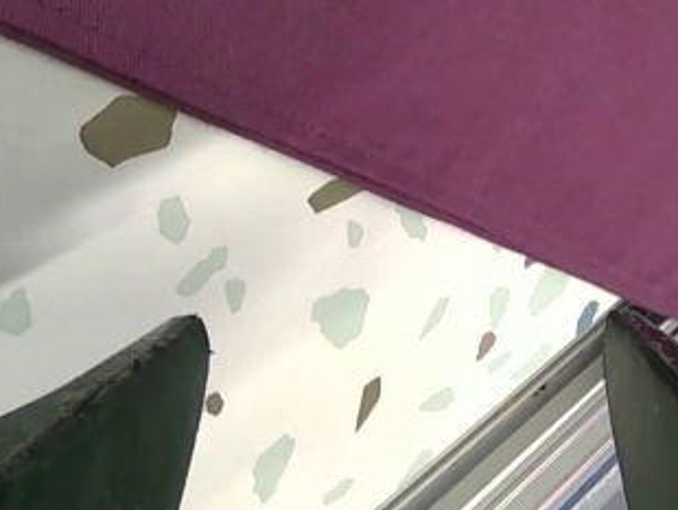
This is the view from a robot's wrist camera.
What distance is pixel <82, 7> from the camera at?
Answer: 15cm.
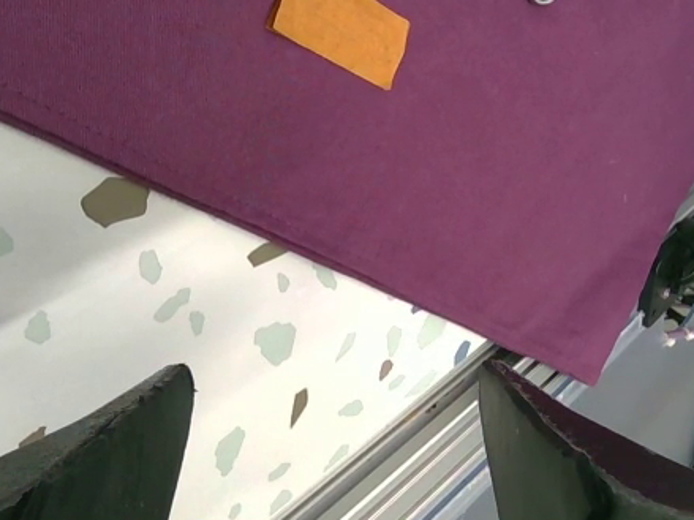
What distance is pixel <68, 187> from the camera at?
Answer: 17cm.
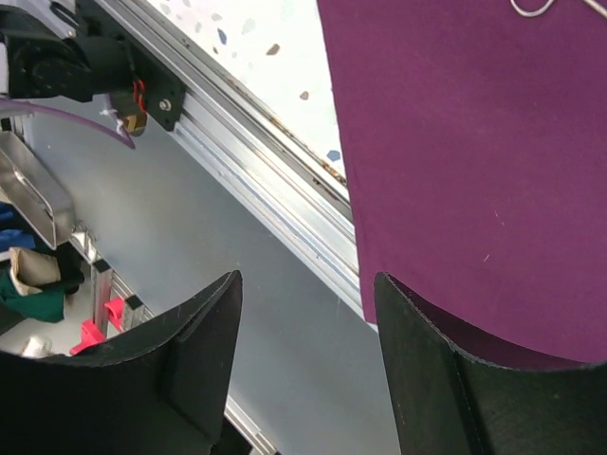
What distance is pixel <113, 230> from the camera at?
Answer: 70cm.
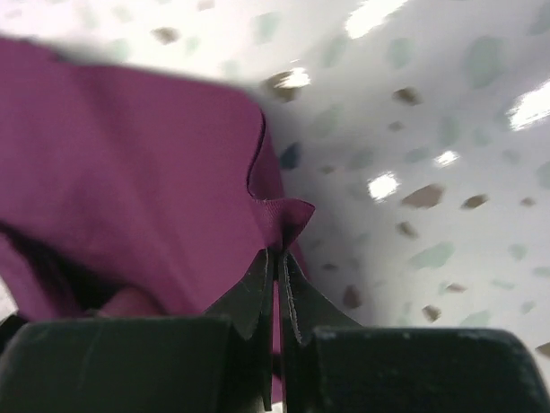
What distance is pixel <108, 220> from the camera at?
Answer: 30cm.
